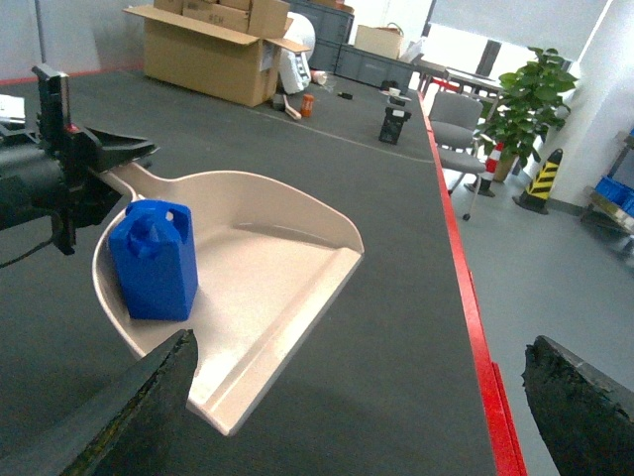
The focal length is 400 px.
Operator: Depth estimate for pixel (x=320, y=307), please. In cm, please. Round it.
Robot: around 34 centimetres
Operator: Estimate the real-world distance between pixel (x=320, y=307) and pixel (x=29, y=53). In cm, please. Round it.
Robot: around 133 centimetres
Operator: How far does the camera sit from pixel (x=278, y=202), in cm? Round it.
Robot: around 42 centimetres
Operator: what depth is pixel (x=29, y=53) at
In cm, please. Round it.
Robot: around 116 centimetres
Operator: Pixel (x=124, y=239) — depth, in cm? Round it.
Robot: around 26 centimetres
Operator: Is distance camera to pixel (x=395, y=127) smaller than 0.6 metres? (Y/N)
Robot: N
